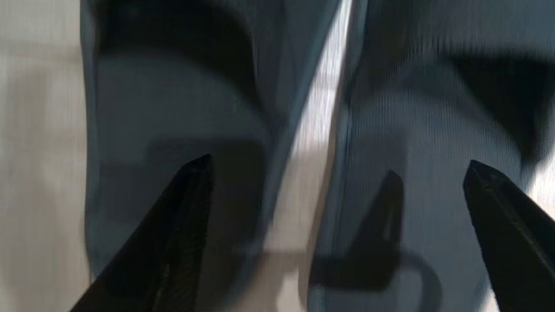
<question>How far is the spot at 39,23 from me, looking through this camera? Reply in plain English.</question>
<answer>As far as I can tell, the spot at 39,23 is 172 millimetres from the camera.</answer>
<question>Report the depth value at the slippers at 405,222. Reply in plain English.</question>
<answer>As far as I can tell, the slippers at 405,222 are 172 millimetres from the camera.</answer>
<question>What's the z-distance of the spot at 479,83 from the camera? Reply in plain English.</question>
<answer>The spot at 479,83 appears at a camera distance of 162 millimetres.</answer>
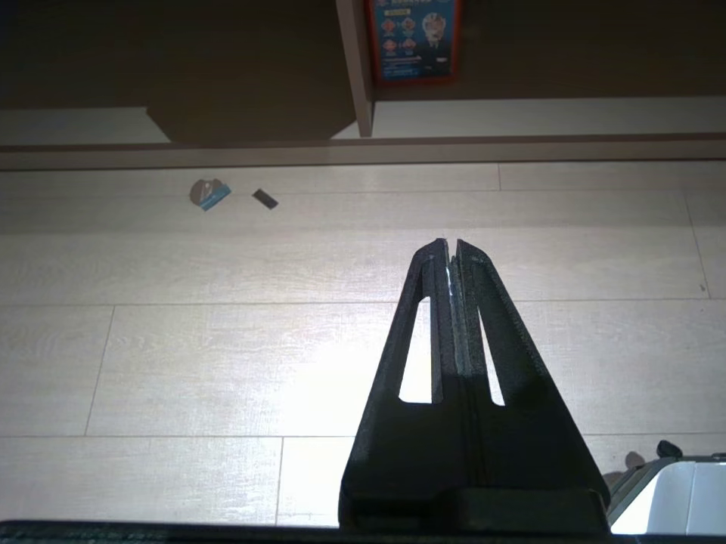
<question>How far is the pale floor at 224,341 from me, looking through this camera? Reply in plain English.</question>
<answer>As far as I can tell, the pale floor at 224,341 is 756 millimetres from the camera.</answer>
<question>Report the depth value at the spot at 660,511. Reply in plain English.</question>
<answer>As far as I can tell, the spot at 660,511 is 398 millimetres from the camera.</answer>
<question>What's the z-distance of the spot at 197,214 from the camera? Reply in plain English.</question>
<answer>The spot at 197,214 appears at a camera distance of 842 millimetres.</answer>
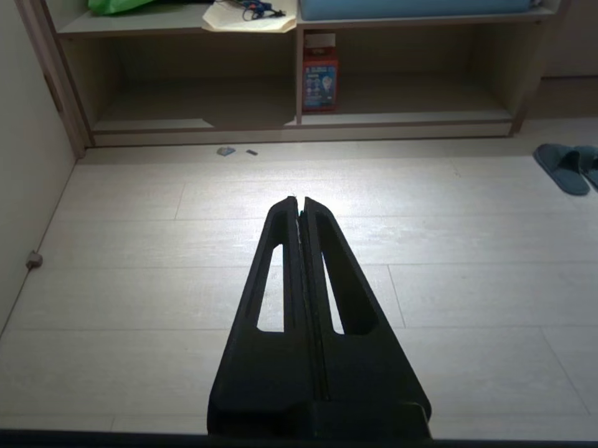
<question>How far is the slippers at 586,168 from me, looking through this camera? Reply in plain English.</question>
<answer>As far as I can tell, the slippers at 586,168 are 1398 millimetres from the camera.</answer>
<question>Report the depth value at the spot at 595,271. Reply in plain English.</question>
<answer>As far as I can tell, the spot at 595,271 is 1077 millimetres from the camera.</answer>
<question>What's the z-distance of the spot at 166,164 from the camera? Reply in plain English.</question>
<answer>The spot at 166,164 appears at a camera distance of 1423 millimetres.</answer>
